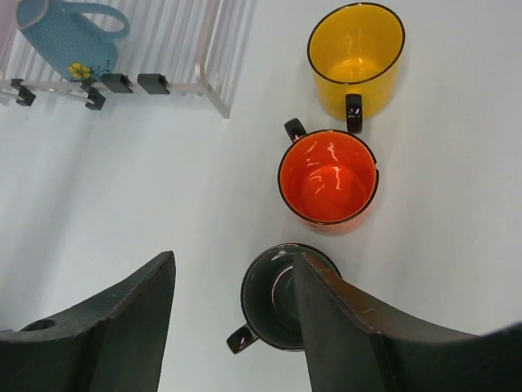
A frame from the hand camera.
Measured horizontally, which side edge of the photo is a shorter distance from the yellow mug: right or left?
right
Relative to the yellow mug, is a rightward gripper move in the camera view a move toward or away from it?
toward
